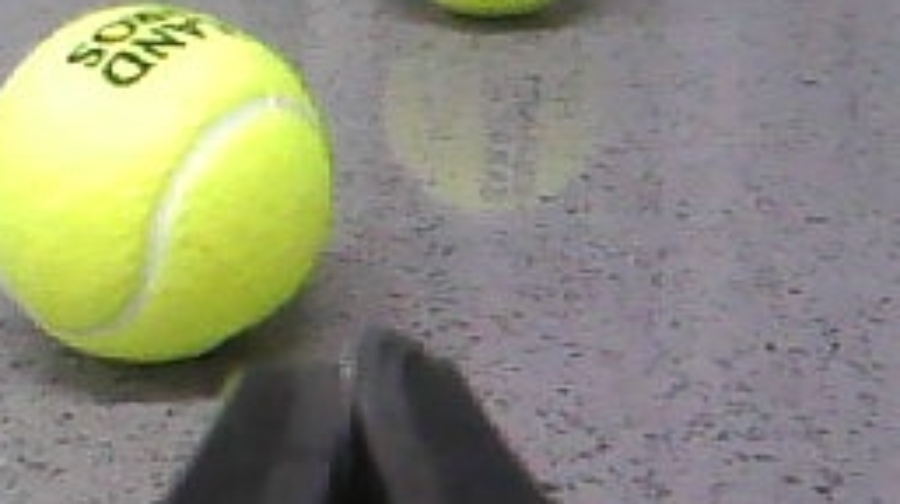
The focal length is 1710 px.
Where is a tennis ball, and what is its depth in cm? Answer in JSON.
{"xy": [148, 173], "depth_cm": 30.1}
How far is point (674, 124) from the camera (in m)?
0.445
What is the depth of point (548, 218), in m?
0.395
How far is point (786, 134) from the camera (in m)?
0.437
